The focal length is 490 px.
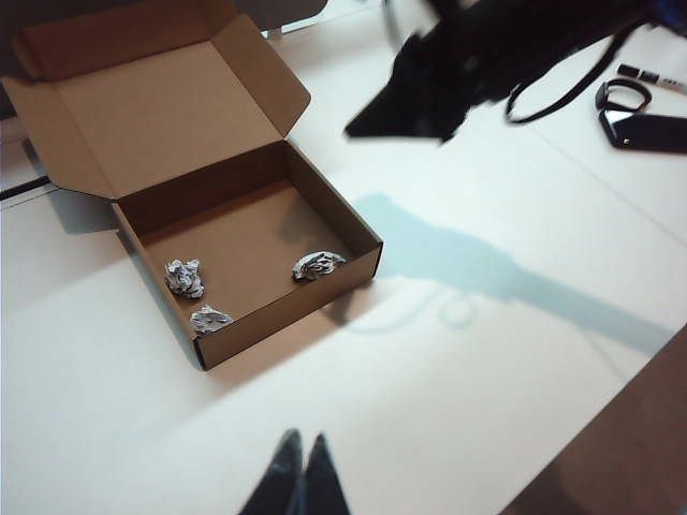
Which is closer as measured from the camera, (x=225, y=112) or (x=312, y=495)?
(x=312, y=495)

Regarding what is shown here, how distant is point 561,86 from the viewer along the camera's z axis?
80.5 cm

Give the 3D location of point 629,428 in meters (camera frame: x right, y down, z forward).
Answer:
(0.707, 0.434, 1.251)

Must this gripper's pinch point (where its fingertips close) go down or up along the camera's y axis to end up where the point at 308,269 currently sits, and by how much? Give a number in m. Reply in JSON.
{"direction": "up", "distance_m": 0.026}

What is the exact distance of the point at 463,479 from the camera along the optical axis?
0.426 meters

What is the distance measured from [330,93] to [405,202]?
0.766 ft

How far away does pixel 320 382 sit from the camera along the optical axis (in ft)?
1.526

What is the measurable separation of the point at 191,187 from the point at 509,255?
37.5 cm

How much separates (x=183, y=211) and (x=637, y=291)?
53.1 centimetres

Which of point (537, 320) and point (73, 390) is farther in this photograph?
point (537, 320)

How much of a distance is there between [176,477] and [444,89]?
36.8 cm

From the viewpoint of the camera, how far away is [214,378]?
0.457 meters

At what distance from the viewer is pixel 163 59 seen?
0.601 m

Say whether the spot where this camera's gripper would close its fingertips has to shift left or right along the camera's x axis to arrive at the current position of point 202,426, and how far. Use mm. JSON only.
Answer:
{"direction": "left", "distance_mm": 123}

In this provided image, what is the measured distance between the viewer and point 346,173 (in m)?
0.637

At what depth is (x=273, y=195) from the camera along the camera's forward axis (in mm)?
598

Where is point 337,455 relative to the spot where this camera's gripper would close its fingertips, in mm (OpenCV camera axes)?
(-4, 134, 332)

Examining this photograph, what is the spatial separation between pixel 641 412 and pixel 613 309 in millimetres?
930

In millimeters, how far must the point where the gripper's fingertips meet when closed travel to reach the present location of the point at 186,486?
364

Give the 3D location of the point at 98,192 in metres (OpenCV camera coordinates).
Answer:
(-0.251, -0.066, 0.484)

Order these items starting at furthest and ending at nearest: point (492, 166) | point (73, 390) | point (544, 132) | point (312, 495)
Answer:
point (544, 132), point (492, 166), point (73, 390), point (312, 495)

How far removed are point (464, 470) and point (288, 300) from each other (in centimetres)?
21.7

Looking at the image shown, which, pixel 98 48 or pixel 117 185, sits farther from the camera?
pixel 98 48

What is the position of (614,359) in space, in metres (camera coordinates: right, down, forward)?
(0.273, 0.105, 0.510)

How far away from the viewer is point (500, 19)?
0.964ft

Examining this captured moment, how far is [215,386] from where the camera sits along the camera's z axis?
45.3 cm

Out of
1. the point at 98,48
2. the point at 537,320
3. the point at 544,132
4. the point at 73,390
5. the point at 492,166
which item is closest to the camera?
the point at 73,390
